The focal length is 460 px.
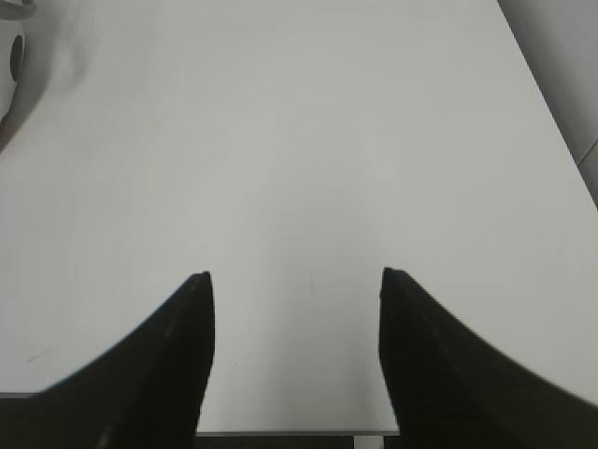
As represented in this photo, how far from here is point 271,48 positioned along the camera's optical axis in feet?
1.77

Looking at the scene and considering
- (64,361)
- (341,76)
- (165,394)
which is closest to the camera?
(165,394)

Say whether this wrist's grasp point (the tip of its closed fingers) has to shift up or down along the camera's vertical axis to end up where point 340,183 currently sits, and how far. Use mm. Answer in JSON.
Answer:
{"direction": "up", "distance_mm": 47}

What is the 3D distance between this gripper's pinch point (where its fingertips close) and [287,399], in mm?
227

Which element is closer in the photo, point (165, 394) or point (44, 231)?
point (165, 394)

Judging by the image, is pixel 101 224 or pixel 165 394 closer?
pixel 165 394

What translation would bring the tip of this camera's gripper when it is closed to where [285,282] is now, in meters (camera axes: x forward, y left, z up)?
(0.250, 0.012, -0.035)

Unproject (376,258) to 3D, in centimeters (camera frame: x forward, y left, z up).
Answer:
(38.5, -6.3, -4.3)

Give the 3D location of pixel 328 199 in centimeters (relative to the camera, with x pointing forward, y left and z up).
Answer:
(41.9, -2.5, 0.7)

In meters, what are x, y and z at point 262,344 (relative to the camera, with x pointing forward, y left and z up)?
(0.342, 0.029, -0.102)

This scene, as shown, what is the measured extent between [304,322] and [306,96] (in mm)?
252

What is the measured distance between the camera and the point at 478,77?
0.52 meters

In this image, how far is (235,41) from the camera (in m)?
0.55

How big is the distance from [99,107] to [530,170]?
43.6cm

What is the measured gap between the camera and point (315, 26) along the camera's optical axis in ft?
1.85

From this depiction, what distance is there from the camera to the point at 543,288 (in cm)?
37.3

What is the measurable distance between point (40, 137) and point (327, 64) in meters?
0.31

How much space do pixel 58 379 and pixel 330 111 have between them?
13.31 inches

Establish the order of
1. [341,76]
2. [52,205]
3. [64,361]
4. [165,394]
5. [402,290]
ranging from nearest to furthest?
1. [165,394]
2. [402,290]
3. [64,361]
4. [52,205]
5. [341,76]

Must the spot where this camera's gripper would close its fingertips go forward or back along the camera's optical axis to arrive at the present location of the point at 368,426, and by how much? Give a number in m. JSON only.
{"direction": "forward", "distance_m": 0.191}

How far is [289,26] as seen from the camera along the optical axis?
564 mm

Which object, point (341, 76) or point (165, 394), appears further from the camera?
point (341, 76)

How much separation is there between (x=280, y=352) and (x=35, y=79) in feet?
1.32

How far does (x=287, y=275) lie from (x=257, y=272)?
0.081ft

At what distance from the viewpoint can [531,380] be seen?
7.3 centimetres

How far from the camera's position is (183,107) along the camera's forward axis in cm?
48.2

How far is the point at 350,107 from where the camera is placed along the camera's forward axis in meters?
0.49
